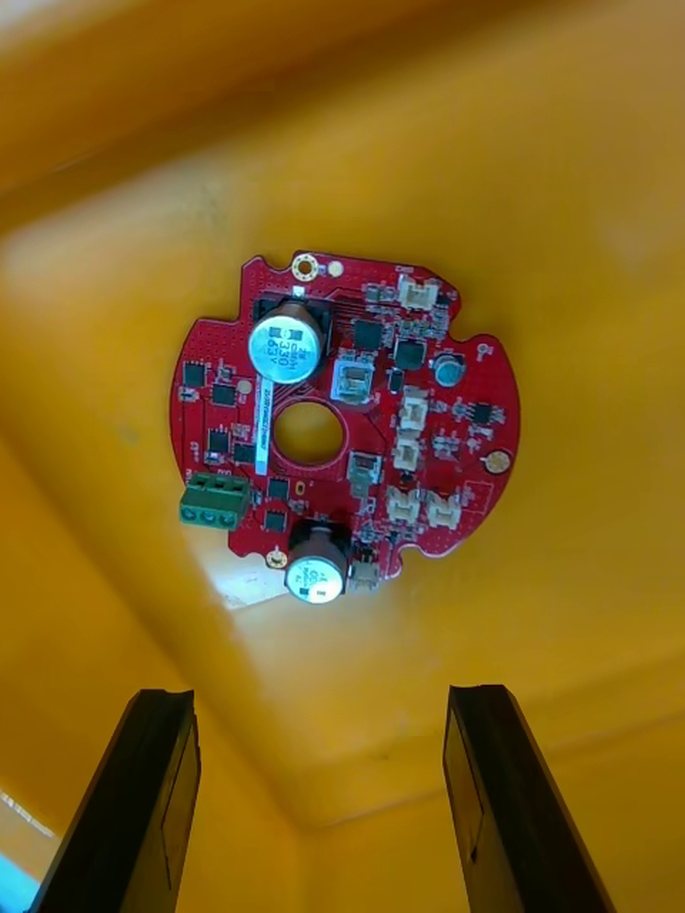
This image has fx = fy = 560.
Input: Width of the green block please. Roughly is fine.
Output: Something like 16 millimeters.
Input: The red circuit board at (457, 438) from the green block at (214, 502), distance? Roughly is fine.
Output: That's roughly 64 millimeters.
